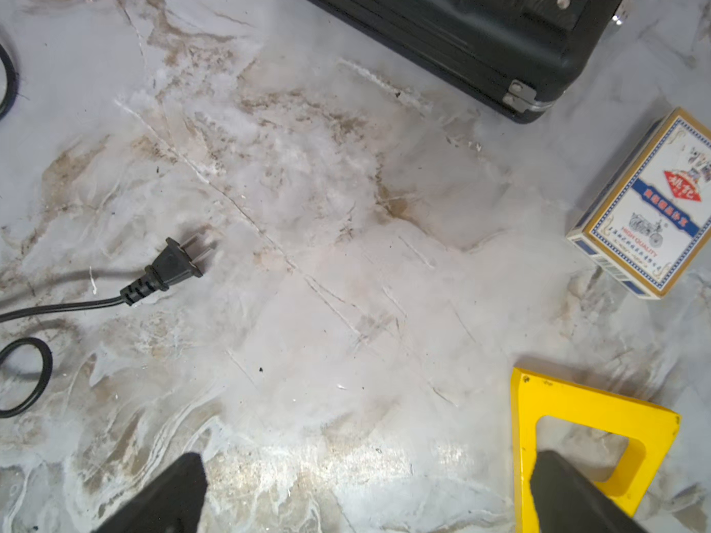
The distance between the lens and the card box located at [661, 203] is 19.9 cm.
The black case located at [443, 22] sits 19.6 cm from the gripper's fingertips.
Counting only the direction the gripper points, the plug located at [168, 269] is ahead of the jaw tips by 13.6 cm.
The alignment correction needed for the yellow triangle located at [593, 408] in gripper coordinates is 13.1 cm right and 6.9 cm down.
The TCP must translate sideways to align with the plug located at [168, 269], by 13.2 cm left.
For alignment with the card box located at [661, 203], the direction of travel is right.
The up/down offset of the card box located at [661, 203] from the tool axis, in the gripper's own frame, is 3.3 cm up.
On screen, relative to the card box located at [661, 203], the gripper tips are lower.
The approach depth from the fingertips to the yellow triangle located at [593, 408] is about 8.7 cm.
